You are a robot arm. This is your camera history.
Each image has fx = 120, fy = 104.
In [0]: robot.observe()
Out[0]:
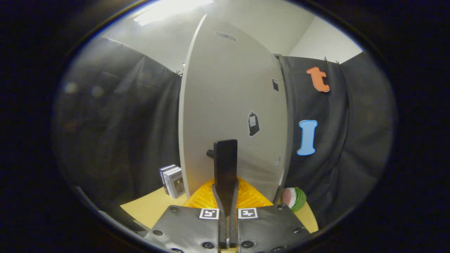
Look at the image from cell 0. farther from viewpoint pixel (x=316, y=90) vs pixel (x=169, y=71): Pixel (x=169, y=71).
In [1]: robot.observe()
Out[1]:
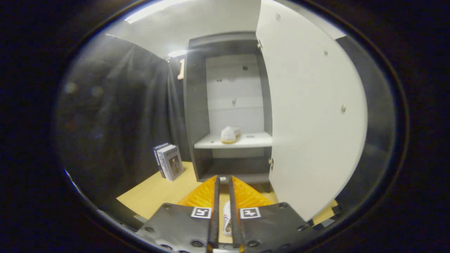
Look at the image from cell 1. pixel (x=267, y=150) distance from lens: 66.0 cm.
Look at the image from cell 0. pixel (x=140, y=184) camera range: 64.1 cm.
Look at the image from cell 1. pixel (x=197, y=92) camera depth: 55.1 cm.
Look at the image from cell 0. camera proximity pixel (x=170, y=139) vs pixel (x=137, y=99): Pixel (x=137, y=99).
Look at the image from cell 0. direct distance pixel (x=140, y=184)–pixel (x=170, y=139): 58.7 cm.
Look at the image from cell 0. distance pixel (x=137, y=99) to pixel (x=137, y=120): 19.1 cm.
